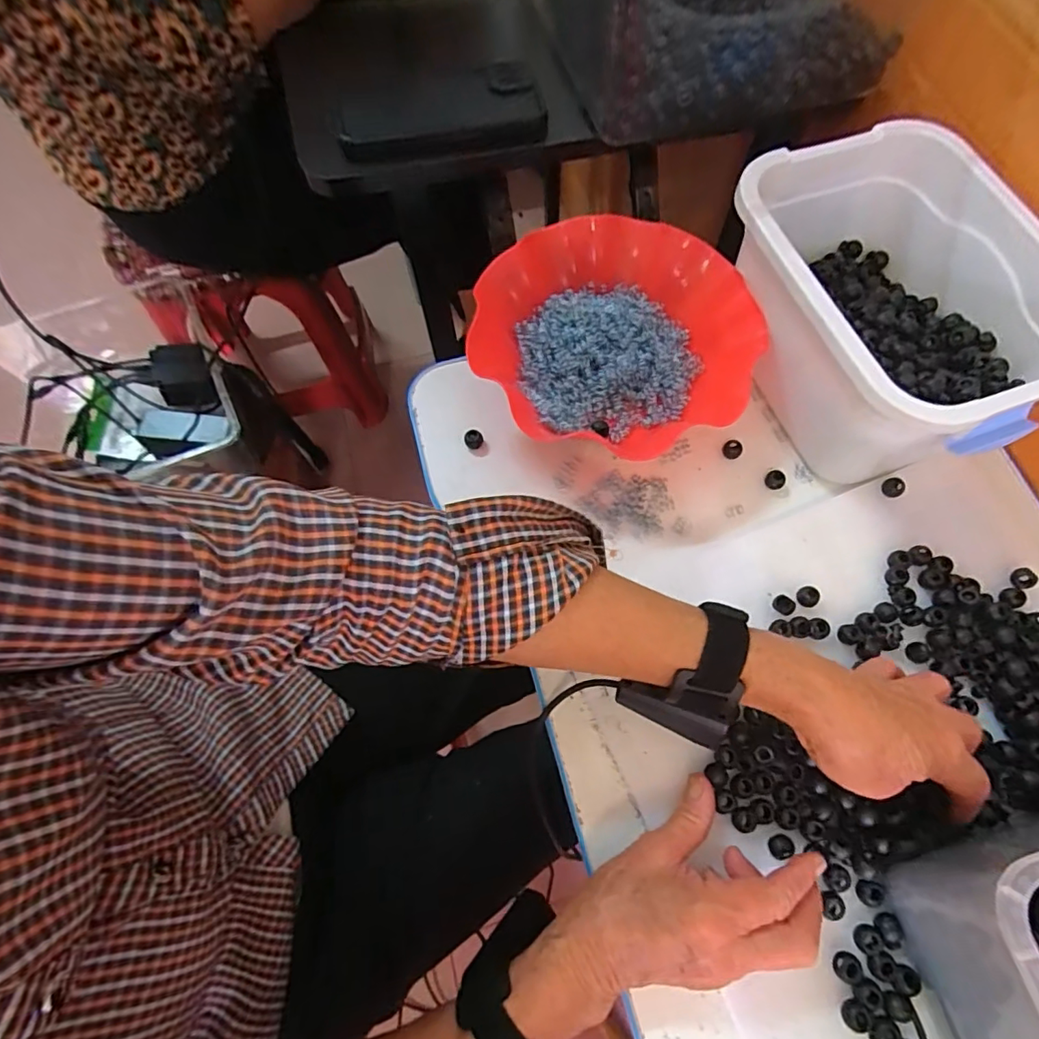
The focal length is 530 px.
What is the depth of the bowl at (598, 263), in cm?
44.2
